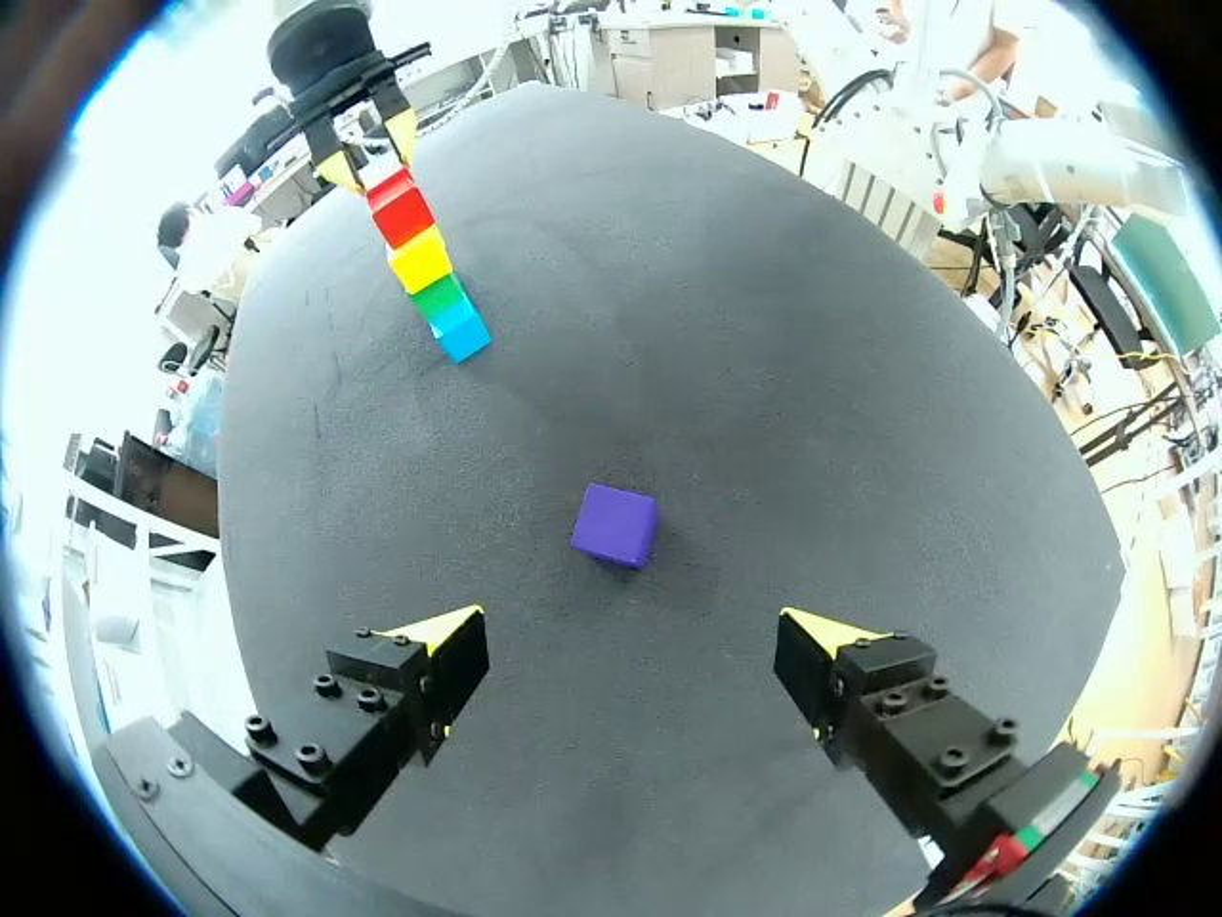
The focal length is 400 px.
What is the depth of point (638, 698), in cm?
17.1
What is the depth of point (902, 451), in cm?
19.7
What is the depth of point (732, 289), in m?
0.249
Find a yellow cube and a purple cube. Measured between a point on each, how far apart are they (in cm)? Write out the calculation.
Yellow cube: at (417, 262), depth ≈ 18.5 cm
Purple cube: at (617, 520), depth ≈ 17.3 cm
Gap across the image ≈ 18.2 cm
Depth gap = 18.5 − 17.3 = 1.2 cm
Total distance = √(gap across the image² + depth gap²) = √(18.2² + 1.2²) = 18.2 cm
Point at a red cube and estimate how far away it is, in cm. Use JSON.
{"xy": [396, 201], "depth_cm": 15.5}
